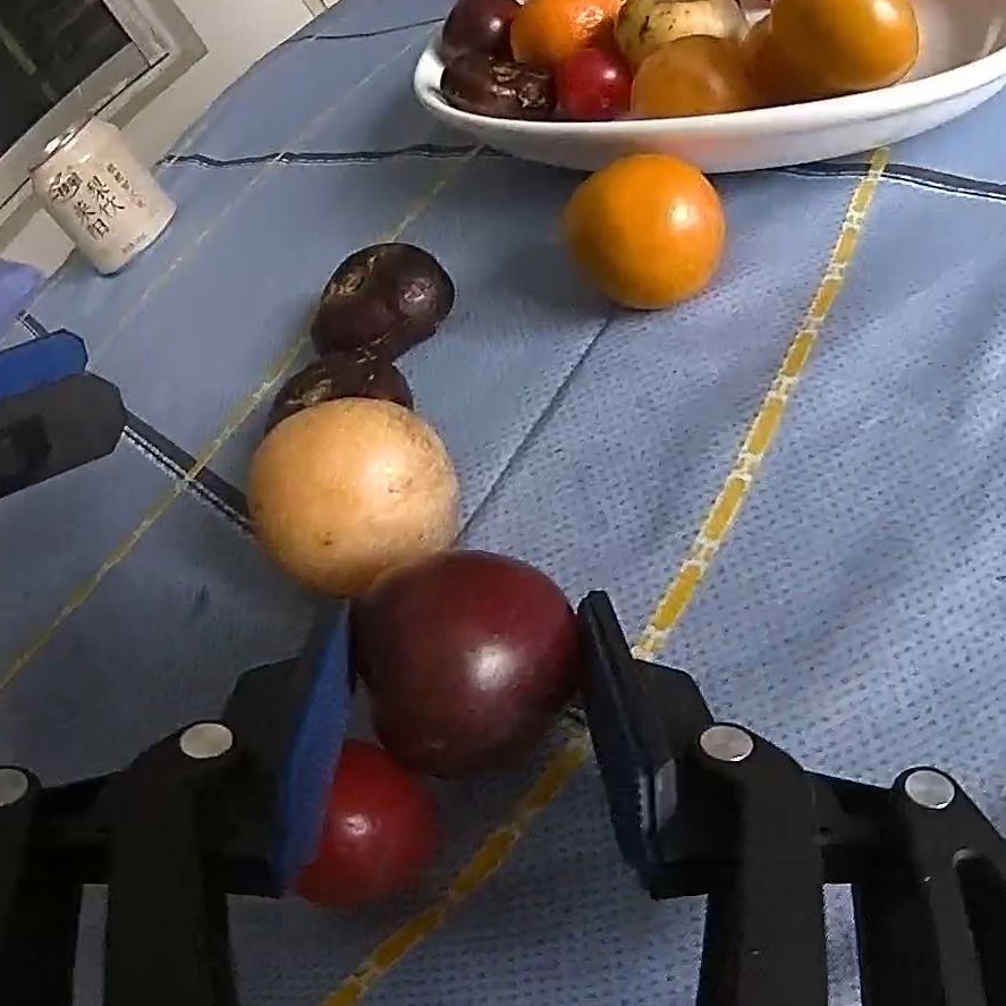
(1) Using the usual image convention with the origin at the top-left corner, which has a greater row index: the pale tan round fruit @ (353,496) or the loose orange @ (644,229)?
Solution: the pale tan round fruit
(2) Is the x-value of the glossy dark purple plum larger than that of the loose orange @ (644,229) in the image?
Solution: no
(3) Suppose the picture is mirrored top-to-bottom. Is the glossy dark purple plum then to the right or left of the loose orange @ (644,229)?
Solution: left
(4) Sharing only one half of the picture, left or right, which half would mostly show the white bowl @ (863,116)?
Solution: right
(5) If you were aiming the camera, would you swing it left or right to put the white bowl @ (863,116) dead centre?
Solution: right
